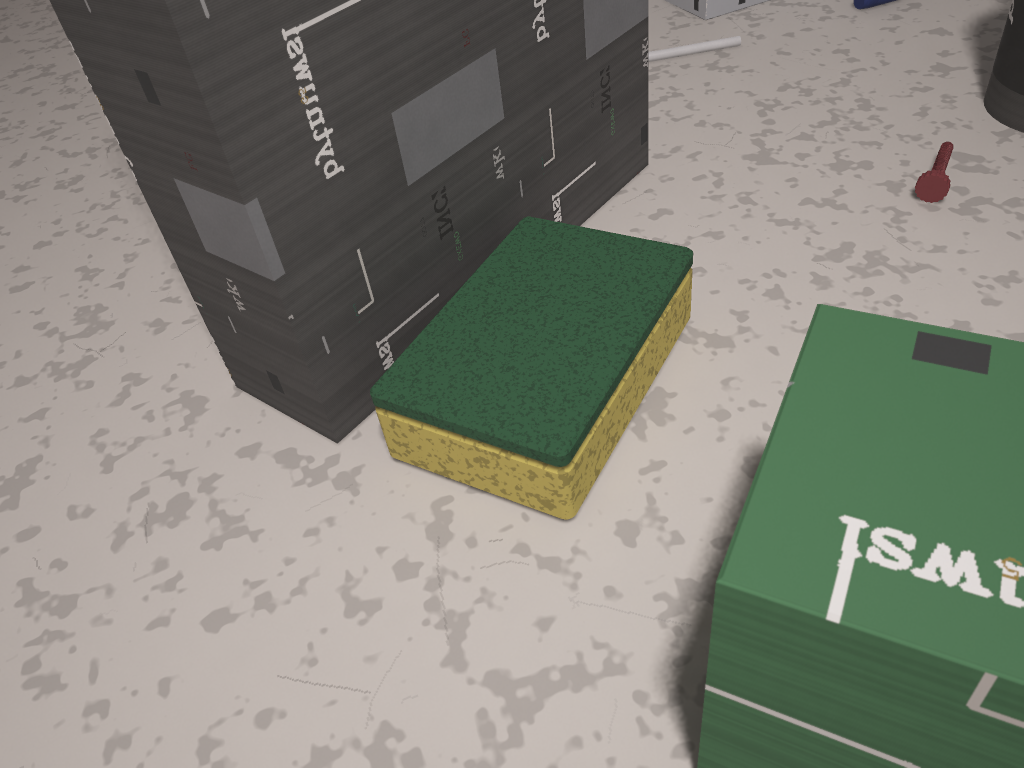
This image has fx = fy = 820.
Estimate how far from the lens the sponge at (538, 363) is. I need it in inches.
9.2 inches
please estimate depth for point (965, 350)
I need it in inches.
6.0 inches
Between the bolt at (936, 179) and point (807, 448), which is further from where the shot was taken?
The bolt at (936, 179)
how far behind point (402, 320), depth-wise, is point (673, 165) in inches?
3.8 inches
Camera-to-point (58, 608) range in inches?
9.0 inches
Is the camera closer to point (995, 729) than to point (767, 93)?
Yes
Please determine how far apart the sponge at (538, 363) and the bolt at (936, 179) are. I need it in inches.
7.4 inches
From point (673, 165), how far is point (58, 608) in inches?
11.3 inches
